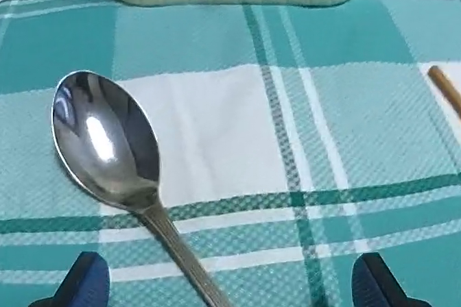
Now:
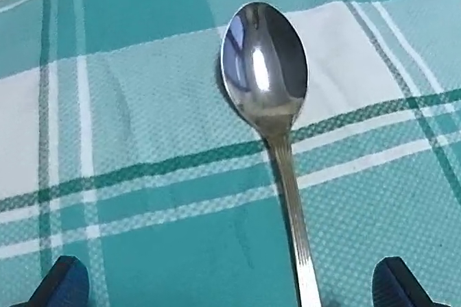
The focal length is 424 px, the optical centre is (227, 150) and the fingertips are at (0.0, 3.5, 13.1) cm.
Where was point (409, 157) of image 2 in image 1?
[267, 267]
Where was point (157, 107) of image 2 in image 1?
[21, 163]
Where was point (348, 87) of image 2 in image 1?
[220, 171]
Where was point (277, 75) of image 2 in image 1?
[124, 152]
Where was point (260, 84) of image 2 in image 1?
[100, 161]
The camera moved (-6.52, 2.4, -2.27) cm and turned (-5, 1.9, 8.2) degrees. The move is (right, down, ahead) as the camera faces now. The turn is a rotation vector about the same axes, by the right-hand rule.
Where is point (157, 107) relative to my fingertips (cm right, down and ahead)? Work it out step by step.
Match in image 1: (21, 163)
Lens distortion: too large to triangulate
Depth ~ 19.4 cm
Right of the camera = (x - centre x) * depth / focal length = (157 - 227) * 19.4 / 424 = -3.2 cm
Down from the camera = (y - centre y) * depth / focal length = (107 - 150) * 19.4 / 424 = -2.0 cm
Offset = (right, down, depth) - fingertips = (-3.2, -2.0, 19.4) - (0.0, 3.5, 13.1) = (-3.2, -5.5, 6.3) cm
Between the fingers? no
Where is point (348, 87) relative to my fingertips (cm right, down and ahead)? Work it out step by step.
Match in image 1: (220, 171)
Lens distortion: small
With the camera's turn undone = (220, 171) rotated by (5, -1.9, -8.2) degrees = (206, 136)
Disparity in x = 206 - 348 = -142 px
Pixels from centre = 206 - 227 = -21 px
Depth = (focal length * move right - pixels from centre * move ahead) / disparity = (424 * (-6.52) - (-21) * (-2.27)) / (-142) = (-2764.48 - 47.67) / (-142) = -2812.15 / (-142) = 19.8 cm
Right of the camera ~ 5.8 cm
Down from the camera ~ -3.0 cm
Offset = (right, down, depth) - fingertips = (5.8, -3.0, 19.8) - (0.0, 3.5, 13.1) = (5.8, -6.5, 6.7) cm
Between the fingers? no
